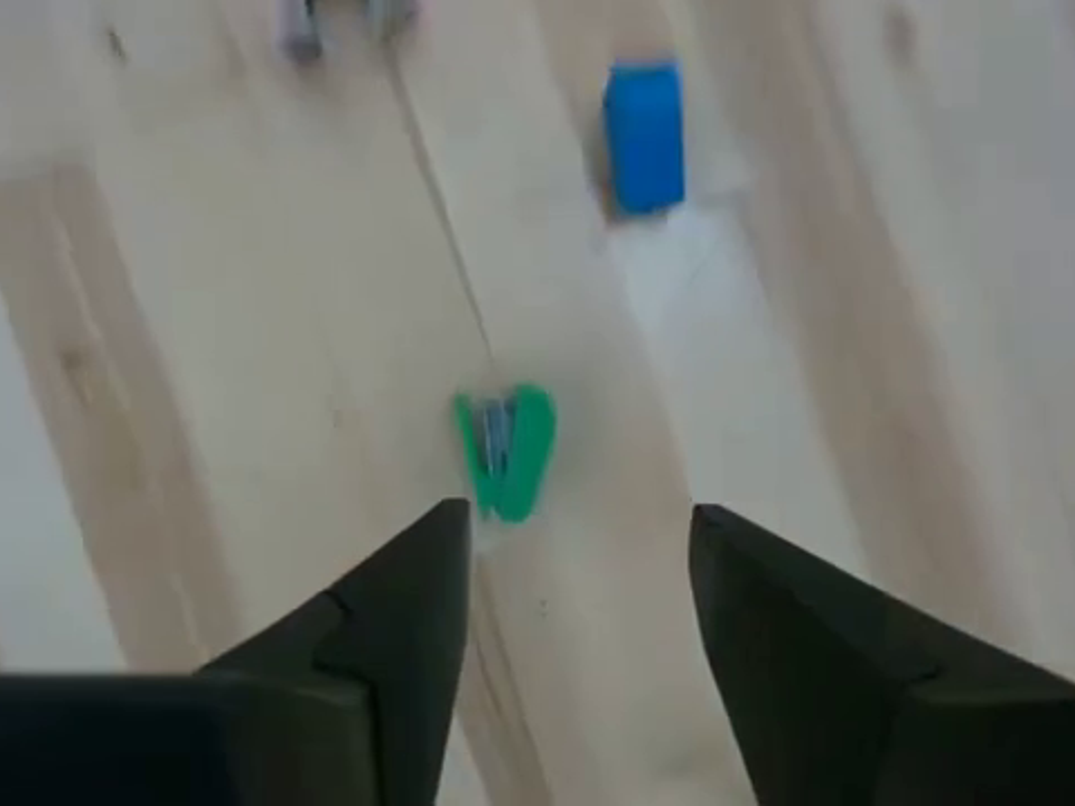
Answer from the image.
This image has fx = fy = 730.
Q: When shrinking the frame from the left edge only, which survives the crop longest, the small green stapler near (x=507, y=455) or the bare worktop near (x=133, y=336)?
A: the small green stapler
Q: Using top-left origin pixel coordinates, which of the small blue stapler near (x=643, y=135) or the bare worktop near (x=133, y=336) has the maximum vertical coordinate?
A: the bare worktop
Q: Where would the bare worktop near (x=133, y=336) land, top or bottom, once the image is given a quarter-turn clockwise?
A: top
